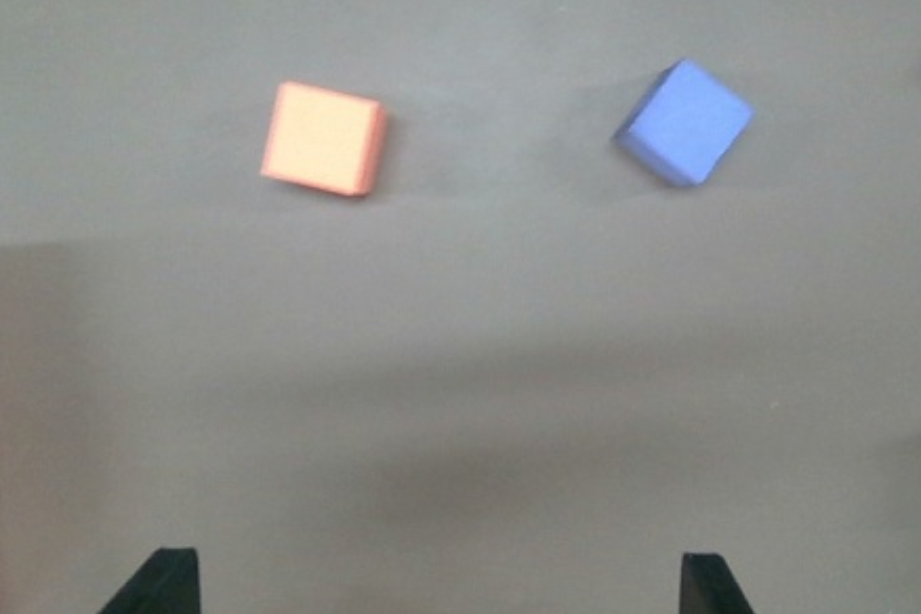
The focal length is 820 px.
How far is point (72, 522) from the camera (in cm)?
59.3
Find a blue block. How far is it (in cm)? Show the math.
Position in the image: (686, 123)
Edge pixels: (646, 96), (721, 153)
Size in the image = √((721 - 646)² + (153 - 96)²) = 94 px
Physical size ≈ 6.0 cm
Distance = focal length · physical size / size in the image = 820 · 6.0 / 94 = 52.3 cm
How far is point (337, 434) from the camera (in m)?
0.591
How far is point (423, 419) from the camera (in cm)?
59.2
